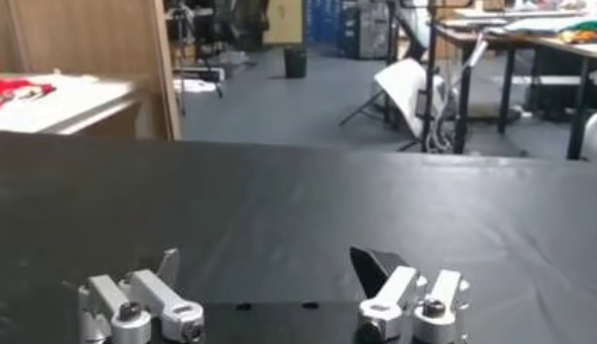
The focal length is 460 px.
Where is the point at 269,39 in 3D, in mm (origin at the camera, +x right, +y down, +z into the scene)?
(-481, -2102, 7239)

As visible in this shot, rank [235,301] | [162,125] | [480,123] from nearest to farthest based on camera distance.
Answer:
[235,301] → [162,125] → [480,123]

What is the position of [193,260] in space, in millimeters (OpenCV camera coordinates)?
(-90, 76, 389)

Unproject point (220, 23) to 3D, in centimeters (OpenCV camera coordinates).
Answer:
(-114.3, -215.8, 650.4)

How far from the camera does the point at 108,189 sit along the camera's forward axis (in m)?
0.523

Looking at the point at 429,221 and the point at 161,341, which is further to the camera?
the point at 429,221

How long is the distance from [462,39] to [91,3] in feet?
5.061

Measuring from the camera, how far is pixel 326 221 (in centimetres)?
45.0

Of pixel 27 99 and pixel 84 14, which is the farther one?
pixel 84 14

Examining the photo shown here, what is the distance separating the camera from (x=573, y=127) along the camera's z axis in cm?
218.4

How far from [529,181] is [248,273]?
1.108 ft

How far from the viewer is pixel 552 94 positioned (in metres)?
3.638

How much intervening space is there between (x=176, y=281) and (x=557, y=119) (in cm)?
372.7

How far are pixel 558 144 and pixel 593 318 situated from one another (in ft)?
9.912

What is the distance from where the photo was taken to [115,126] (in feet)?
4.134

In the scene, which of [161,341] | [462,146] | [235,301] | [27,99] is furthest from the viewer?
[462,146]

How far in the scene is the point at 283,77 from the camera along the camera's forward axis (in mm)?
5232

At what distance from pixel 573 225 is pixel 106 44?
1443 mm

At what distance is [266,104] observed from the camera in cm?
414.5

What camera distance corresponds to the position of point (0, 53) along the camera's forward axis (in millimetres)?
1482

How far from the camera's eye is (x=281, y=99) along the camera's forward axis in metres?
4.302

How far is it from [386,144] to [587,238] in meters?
2.652

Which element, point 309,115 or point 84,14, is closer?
point 84,14
